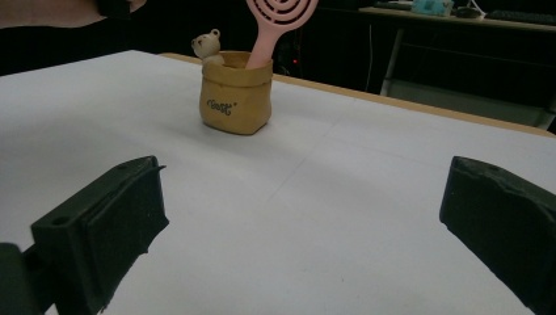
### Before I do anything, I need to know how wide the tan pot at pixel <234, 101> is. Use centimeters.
7.6 centimeters

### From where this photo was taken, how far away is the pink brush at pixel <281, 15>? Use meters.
0.276 meters

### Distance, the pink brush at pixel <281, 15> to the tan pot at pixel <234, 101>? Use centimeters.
9.7 centimeters

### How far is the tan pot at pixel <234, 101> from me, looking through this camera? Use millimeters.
302 millimeters

